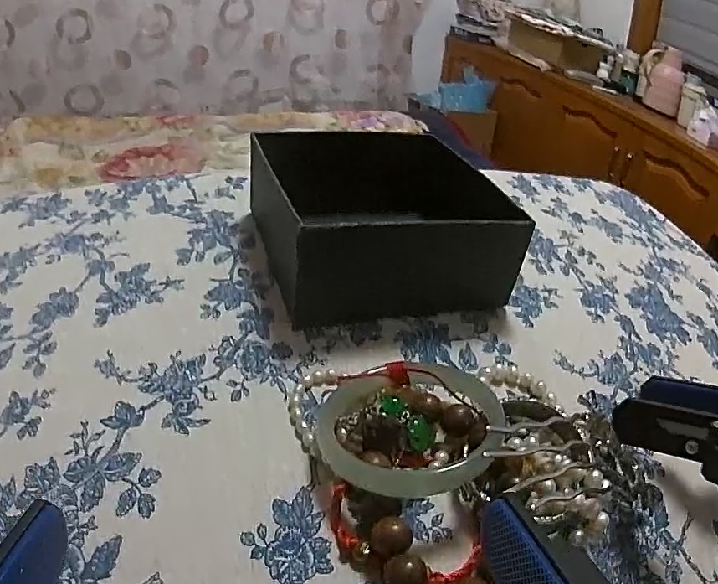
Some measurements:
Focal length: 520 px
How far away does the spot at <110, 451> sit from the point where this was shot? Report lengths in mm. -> 176 mm.
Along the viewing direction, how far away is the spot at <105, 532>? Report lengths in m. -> 0.148 m.
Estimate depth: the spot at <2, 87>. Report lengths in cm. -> 159.0 cm.
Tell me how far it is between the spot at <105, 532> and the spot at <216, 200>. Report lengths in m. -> 0.252 m.
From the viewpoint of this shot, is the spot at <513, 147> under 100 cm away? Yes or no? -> No.
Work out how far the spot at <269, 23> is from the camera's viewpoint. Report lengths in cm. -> 190.9 cm.
